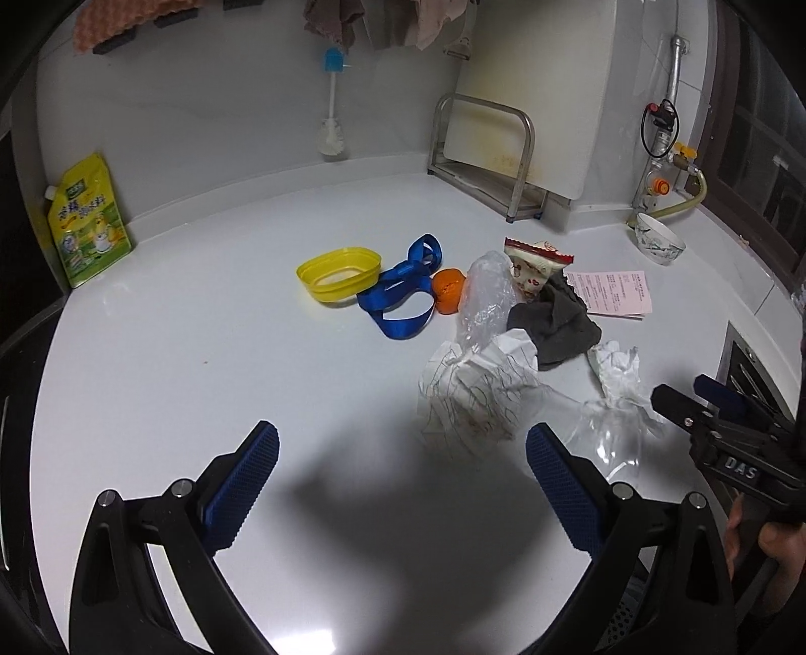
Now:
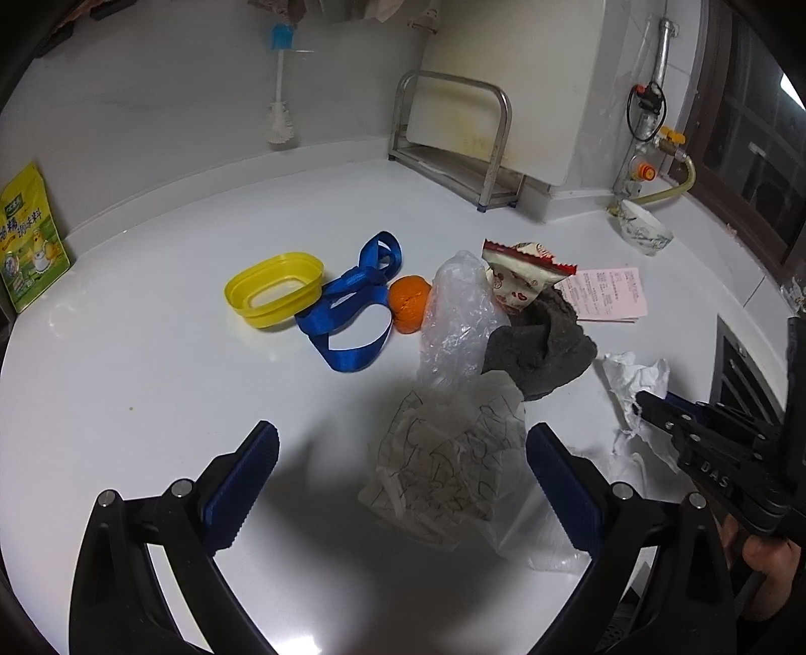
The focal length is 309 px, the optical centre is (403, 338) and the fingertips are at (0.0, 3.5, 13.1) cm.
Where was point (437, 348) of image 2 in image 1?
[470, 321]
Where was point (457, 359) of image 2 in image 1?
[485, 330]
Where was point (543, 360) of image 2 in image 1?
[550, 328]
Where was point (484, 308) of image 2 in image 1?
[506, 291]
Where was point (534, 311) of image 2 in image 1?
[544, 293]
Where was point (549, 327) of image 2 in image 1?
[553, 302]
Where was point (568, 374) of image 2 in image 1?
[575, 347]
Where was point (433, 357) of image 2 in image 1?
[467, 327]
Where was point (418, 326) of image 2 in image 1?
[455, 306]
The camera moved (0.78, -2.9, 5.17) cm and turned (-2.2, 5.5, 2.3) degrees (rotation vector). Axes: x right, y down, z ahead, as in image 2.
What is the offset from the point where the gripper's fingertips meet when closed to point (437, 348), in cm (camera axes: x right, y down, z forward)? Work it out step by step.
Same point in image 1: (470, 321)
Lens distortion: small
Without the rotation = (470, 321) rotated by (2.2, -5.5, -2.3) degrees = (439, 307)
Disparity in y = 307 - 348 = -41 px
Pixels from centre = 307 - 338 = -31 px
Depth = (focal length · move down - pixels from centre · move ahead) / disparity = (309 · (-2.9) - (-31) · 5.17) / (-41) = (-896.1 - (-160.27)) / (-41) = -735.83 / (-41) = 17.9 cm
Right of the camera = (x - centre x) · depth / focal length = (437 - 403) · 17.9 / 309 = 2.0 cm
Down from the camera = (y - centre y) · depth / focal length = (348 - 338) · 17.9 / 309 = 0.6 cm
From the fingertips = (right, down, depth) - fingertips = (2.0, 0.6, 17.9) - (0.0, 3.5, 13.1) = (2.0, -2.9, 4.8) cm
Would the fingertips close on that exact spot? no
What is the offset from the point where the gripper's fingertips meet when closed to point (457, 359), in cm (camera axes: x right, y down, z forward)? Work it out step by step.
Same point in image 1: (485, 330)
Lens distortion: small
Without the rotation = (485, 330) rotated by (2.2, -5.5, -2.3) degrees = (453, 316)
Disparity in y = 316 - 359 = -43 px
Pixels from centre = 316 - 338 = -22 px
Depth = (focal length · move down - pixels from centre · move ahead) / disparity = (309 · (-2.9) - (-22) · 5.17) / (-43) = (-896.1 - (-113.74)) / (-43) = -782.36 / (-43) = 18.2 cm
Right of the camera = (x - centre x) · depth / focal length = (457 - 403) · 18.2 / 309 = 3.2 cm
Down from the camera = (y - centre y) · depth / focal length = (359 - 338) · 18.2 / 309 = 1.2 cm
From the fingertips = (right, down, depth) - fingertips = (3.2, 1.2, 18.2) - (0.0, 3.5, 13.1) = (3.2, -2.3, 5.1) cm
Would the fingertips close on that exact spot? no
